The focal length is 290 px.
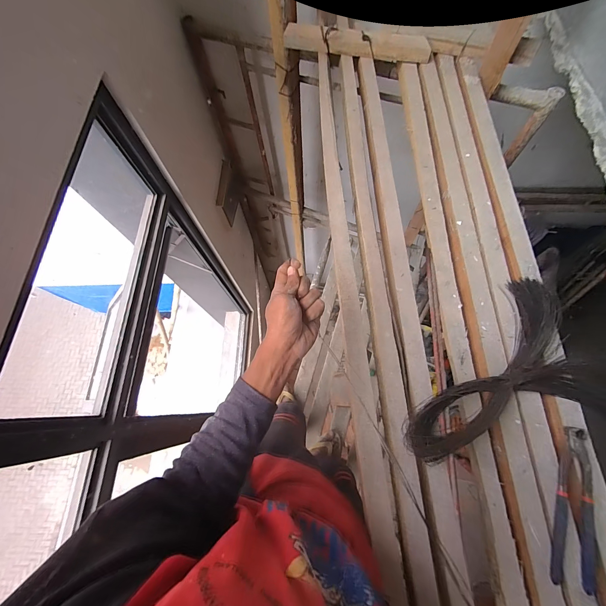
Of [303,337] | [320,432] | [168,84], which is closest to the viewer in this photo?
[303,337]

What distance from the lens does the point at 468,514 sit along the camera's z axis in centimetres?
51.2

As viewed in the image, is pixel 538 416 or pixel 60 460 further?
pixel 60 460

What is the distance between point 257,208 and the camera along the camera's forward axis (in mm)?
1972

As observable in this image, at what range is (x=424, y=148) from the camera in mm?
738

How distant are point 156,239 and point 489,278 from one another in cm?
97.8

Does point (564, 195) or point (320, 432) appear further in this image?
point (564, 195)

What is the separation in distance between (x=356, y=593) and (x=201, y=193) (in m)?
1.444

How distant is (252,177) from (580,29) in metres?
1.397

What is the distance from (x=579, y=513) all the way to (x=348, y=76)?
1071mm

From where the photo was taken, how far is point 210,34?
1.131 metres

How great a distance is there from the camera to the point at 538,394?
0.519 m

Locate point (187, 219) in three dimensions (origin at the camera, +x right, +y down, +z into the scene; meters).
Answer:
(-0.489, -0.353, 1.225)

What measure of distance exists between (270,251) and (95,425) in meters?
2.009

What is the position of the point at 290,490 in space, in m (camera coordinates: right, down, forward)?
(-0.019, 0.277, 0.430)

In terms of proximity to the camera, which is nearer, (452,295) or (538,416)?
(538,416)

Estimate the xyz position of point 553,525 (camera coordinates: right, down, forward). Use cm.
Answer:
(39.2, 34.9, 45.5)

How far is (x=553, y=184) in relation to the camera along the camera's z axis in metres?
1.889

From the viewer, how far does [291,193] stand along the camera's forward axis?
1564 mm

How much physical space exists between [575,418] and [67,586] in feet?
2.232

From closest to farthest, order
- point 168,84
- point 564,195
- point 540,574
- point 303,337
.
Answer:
1. point 303,337
2. point 540,574
3. point 168,84
4. point 564,195

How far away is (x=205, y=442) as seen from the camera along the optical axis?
1.085 feet

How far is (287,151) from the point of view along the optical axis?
4.212ft
